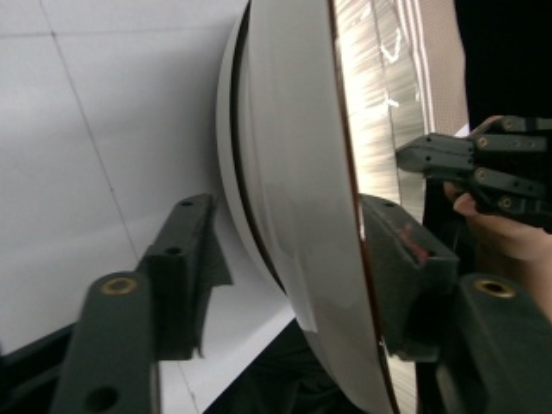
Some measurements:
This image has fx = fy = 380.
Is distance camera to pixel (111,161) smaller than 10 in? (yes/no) yes
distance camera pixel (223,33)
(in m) Pixel (223,33) sits about 0.194 m away.
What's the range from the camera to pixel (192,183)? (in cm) It's roughly 18.5 cm from the lens.
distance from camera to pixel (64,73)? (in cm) Looks like 12.6 cm.
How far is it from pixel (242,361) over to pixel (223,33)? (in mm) Close to 195 mm.
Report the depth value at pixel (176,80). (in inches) About 6.7 in.
